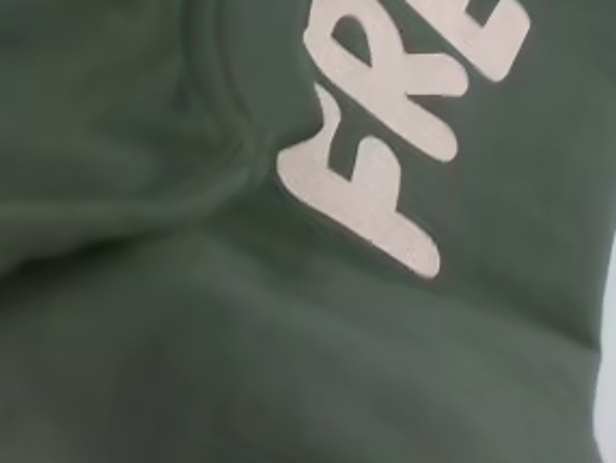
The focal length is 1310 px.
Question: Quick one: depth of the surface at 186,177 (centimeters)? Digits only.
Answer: 26.2

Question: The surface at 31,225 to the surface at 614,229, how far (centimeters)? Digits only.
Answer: 17.6

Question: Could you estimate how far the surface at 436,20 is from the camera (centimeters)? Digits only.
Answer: 33.7

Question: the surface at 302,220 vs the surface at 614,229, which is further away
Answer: surface at 614,229

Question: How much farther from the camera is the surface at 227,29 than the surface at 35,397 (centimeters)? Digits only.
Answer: 5.0

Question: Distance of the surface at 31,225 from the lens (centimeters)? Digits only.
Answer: 23.5

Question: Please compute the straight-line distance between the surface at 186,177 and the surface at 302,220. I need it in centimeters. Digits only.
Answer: 3.3

